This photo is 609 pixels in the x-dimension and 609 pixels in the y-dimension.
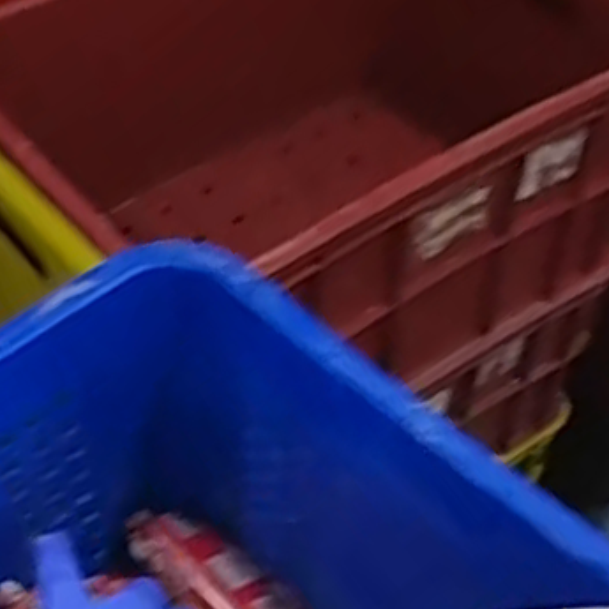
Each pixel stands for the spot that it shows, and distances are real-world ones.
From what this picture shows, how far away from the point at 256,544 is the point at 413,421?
0.20 meters

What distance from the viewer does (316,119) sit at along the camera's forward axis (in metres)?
1.10

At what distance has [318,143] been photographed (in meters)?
1.09

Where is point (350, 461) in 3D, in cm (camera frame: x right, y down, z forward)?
(2.1, 7.2, 49.5)

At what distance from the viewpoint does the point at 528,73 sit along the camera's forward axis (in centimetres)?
104.8

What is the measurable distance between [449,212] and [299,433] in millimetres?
319

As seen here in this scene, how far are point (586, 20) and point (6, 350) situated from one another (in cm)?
69.1

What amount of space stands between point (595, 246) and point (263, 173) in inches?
12.85

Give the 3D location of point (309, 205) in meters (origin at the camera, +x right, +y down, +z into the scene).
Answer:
(0.005, -0.099, 1.094)

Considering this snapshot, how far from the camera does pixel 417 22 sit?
3.543 feet

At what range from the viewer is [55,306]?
47.5 centimetres

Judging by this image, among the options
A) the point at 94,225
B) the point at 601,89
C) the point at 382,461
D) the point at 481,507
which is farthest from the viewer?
the point at 601,89

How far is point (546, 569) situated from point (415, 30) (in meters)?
0.77

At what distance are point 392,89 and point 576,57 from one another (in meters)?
0.20

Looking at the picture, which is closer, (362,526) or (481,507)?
(481,507)

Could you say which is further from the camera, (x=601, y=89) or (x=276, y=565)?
(x=601, y=89)

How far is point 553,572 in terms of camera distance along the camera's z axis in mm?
416

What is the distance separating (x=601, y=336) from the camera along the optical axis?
4.340ft

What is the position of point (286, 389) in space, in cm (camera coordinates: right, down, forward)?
(-0.8, 3.9, 49.6)

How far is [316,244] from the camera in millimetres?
691

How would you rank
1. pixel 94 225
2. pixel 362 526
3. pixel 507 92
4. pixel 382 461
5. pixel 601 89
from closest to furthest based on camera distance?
1. pixel 382 461
2. pixel 362 526
3. pixel 94 225
4. pixel 601 89
5. pixel 507 92

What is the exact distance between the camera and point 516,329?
0.96 metres

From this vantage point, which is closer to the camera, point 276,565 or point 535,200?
point 276,565
